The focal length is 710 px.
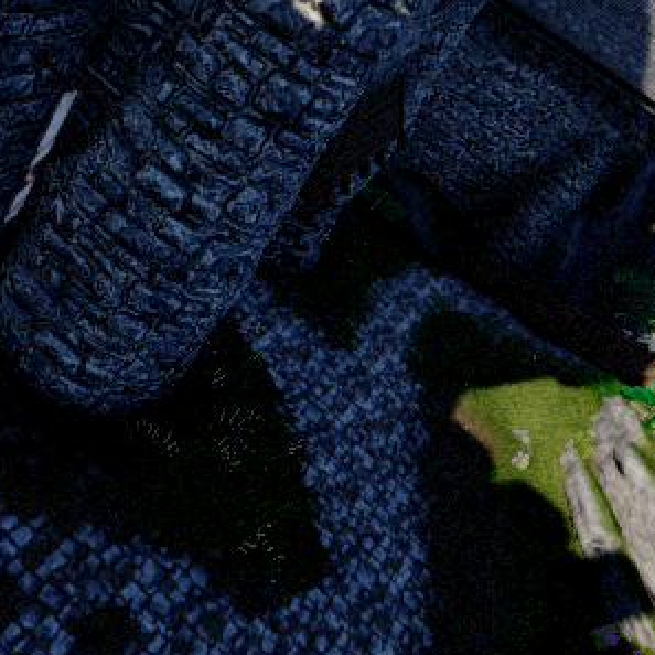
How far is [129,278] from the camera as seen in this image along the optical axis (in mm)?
11559

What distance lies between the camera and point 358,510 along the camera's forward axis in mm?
16403

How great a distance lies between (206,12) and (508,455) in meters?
15.7

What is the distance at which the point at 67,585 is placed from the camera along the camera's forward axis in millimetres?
11143

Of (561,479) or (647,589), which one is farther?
(561,479)

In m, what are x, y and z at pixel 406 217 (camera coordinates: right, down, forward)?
(2.77, -4.30, 27.77)

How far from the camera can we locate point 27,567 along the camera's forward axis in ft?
35.7

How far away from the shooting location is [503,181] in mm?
28890

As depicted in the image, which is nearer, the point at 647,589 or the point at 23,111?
the point at 23,111

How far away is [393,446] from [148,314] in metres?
8.68

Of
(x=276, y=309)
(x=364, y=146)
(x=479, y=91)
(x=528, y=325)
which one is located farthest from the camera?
(x=528, y=325)

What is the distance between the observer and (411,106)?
18497 mm

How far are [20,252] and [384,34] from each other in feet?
25.2

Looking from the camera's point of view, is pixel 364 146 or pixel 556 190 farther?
pixel 556 190

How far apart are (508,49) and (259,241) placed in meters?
17.1

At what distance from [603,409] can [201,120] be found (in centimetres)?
1764

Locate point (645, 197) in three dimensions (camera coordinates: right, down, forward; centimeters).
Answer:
(1161, -507, 2926)

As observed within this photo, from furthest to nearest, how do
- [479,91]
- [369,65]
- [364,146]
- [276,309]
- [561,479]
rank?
1. [479,91]
2. [561,479]
3. [276,309]
4. [364,146]
5. [369,65]

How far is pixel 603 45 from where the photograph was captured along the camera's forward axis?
2475cm

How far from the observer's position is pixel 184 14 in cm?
1010

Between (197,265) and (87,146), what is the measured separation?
9.37 ft

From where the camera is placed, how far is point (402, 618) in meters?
15.3

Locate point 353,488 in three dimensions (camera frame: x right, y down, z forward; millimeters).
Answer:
(430, 3606, 16750)
